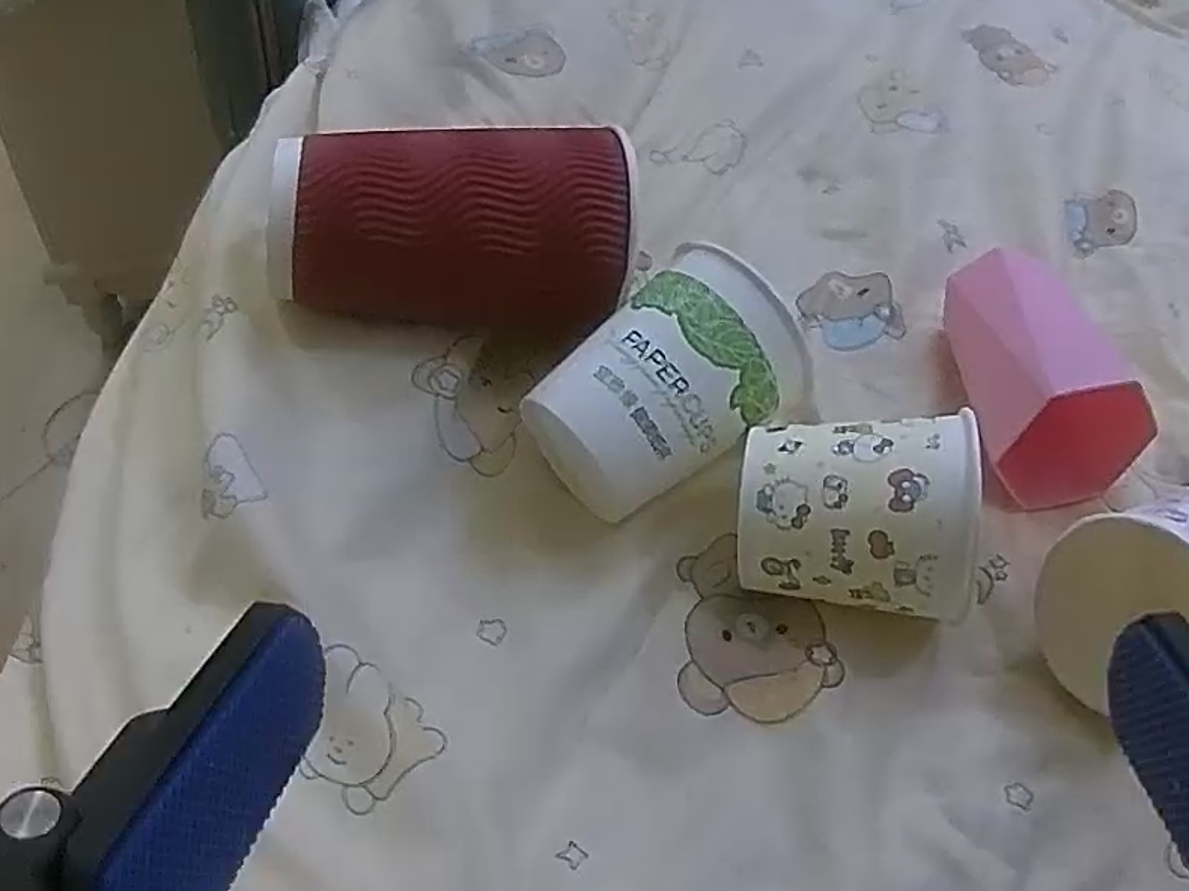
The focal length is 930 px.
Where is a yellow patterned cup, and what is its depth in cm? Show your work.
Location: (858, 515)
Edge pixels: (738, 502), (979, 517)
Apparent size = √((979 - 738)² + (517 - 502)²) = 241 px
Actual size ≈ 7.1 cm
Depth = focal length · actual size / apparent size = 930 · 7.1 / 241 = 27.4 cm
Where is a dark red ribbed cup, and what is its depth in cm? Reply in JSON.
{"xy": [456, 228], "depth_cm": 30.6}
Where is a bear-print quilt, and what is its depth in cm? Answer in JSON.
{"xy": [646, 861], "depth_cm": 22.0}
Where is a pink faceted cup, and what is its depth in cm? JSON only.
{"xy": [1039, 389], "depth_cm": 31.0}
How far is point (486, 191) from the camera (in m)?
0.310
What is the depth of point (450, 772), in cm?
23.1
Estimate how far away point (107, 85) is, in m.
0.702
